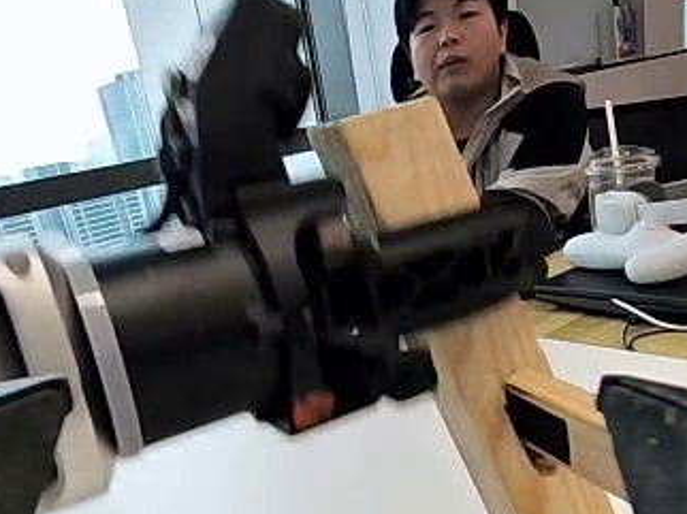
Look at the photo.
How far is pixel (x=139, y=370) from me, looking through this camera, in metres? Roughly 0.133 metres from the viewpoint.
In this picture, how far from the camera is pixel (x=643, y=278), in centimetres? About 65.5 centimetres.
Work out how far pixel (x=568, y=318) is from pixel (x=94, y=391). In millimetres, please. Estimated: 623 millimetres.
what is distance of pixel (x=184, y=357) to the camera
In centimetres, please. The depth is 13.8 centimetres.
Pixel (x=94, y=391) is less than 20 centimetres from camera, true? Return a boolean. true
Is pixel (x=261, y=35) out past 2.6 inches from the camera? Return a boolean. true
